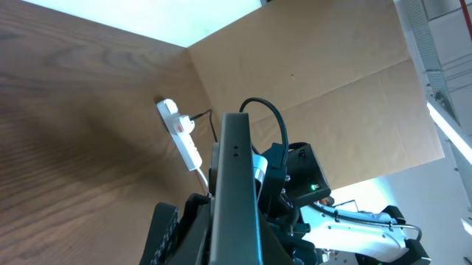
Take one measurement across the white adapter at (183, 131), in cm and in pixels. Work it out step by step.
Physical size: about 20.4 cm
Opposite edges: (167, 99), (200, 165)
Apparent size = sqrt((200 - 167)^2 + (165 - 99)^2) = 74 px
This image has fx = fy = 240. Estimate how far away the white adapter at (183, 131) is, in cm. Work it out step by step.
Depth = focal length * physical size / apparent size = 240 * 20.4 / 74 = 66.2 cm
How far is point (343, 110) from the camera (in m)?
0.944
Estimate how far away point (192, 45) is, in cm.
102.5
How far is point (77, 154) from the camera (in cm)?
36.9
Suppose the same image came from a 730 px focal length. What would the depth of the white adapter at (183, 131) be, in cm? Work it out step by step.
Depth = focal length * physical size / apparent size = 730 * 20.4 / 74 = 201.2 cm
